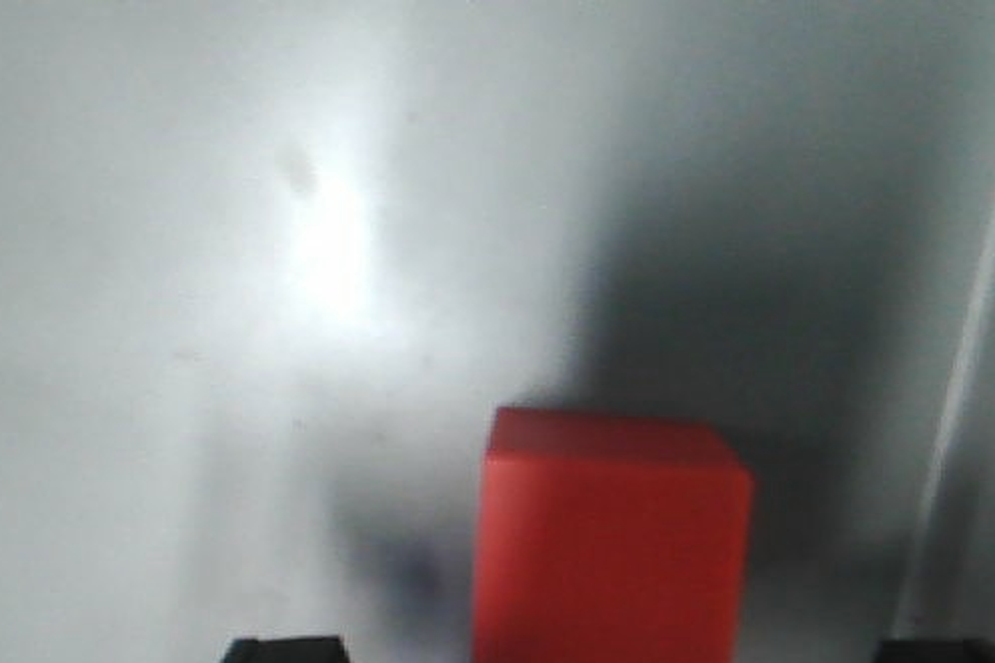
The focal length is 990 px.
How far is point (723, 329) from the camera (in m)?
0.163
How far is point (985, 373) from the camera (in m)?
0.167
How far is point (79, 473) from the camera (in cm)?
16.2
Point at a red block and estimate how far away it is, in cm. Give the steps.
Pixel: (615, 519)
Edges: (476, 555), (742, 575)
Size in pixels = sqrt((742 - 476)^2 + (575 - 555)^2) = 267 px
Real size ≈ 3.6 cm
Depth = focal length * real size / size in pixels = 990 * 3.6 / 267 = 13.3 cm
